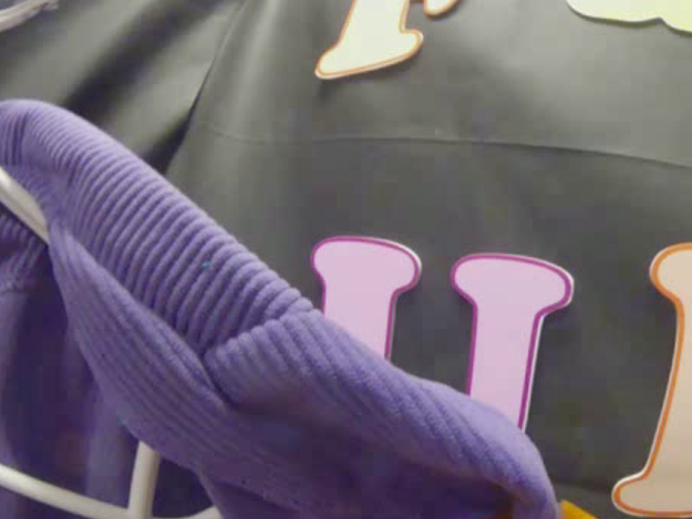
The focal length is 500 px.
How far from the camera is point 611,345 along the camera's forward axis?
400 millimetres

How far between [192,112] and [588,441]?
0.78 m

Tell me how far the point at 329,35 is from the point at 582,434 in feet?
2.38

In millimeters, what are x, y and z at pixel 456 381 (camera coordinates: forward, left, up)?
(503, -116, -151)

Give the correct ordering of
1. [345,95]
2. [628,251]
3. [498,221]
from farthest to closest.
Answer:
1. [345,95]
2. [498,221]
3. [628,251]

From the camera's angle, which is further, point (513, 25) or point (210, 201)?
point (210, 201)

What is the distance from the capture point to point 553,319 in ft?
1.45

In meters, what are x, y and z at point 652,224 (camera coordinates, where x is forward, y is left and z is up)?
(0.394, -0.286, 0.044)

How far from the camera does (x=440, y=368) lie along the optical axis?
517 millimetres

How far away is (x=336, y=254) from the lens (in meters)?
0.61

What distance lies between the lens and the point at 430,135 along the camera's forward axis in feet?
1.85

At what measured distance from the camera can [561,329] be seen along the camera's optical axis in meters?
0.43

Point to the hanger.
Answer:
[13, 481]

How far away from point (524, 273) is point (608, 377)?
0.15 meters

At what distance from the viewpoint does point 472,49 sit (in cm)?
56.3

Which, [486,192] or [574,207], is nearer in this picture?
[574,207]

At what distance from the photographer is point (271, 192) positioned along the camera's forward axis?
68.7cm

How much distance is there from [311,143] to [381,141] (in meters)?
0.12
